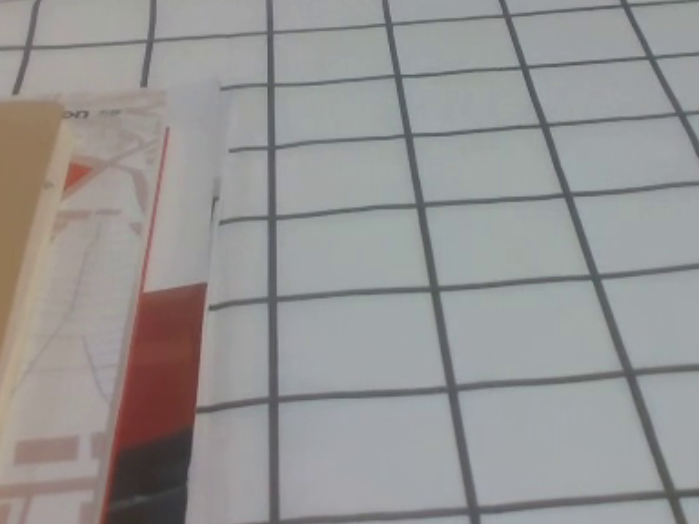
Check whether the distance from the camera to the point at [587, 419] exceeds 60 cm. True or false? -> false
Check whether the distance from the camera to the point at [77, 70] exceeds 30 cm. True or false? -> true
Check whether the distance from the camera to the point at [632, 299] exceeds 20 cm. True or false? -> true
Check whether the distance from the camera to the point at [694, 508] exceeds 12 cm. True or false? -> true
Check whether the distance from the camera to the point at [412, 233] exceeds 70 cm. True or false? -> false
Check whether the distance from the camera to the point at [386, 317] exceeds 71 cm. True or false? -> false
Find the depth of the point at [448, 84]. Report lengths in cm. -> 39.2
